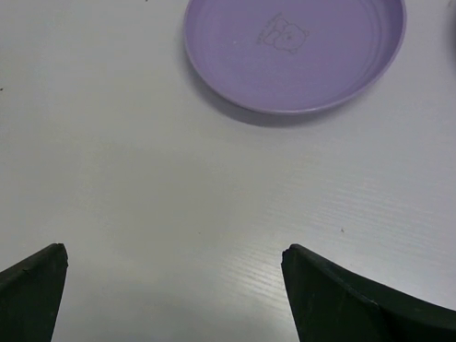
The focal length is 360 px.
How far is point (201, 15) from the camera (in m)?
0.37
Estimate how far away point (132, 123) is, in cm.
35.9
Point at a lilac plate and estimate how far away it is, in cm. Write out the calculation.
Location: (285, 43)
Endpoints: (185, 43), (401, 43)
Span in pixels = 401 − 185 = 216 px
Real span ≈ 19.3 cm
Distance from the camera = focal length × real span / span in pixels = 360 × 19.3 / 216 = 32.2 cm
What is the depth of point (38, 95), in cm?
38.9
